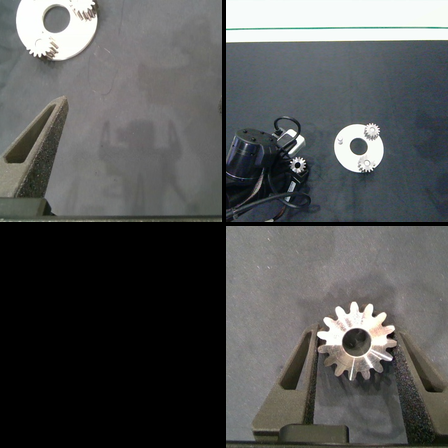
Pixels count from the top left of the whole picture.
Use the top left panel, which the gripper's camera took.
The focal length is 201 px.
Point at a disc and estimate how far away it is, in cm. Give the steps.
Pixel: (73, 39)
Endpoints: (17, 30), (95, 30)
Span in the image = 95 - 17 = 78 px
Real span ≈ 13.3 cm
Distance = focal length · real span / span in the image = 201 · 13.3 / 78 = 34.3 cm
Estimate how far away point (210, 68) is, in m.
0.319
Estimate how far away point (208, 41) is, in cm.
32.1
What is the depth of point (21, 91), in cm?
34.0
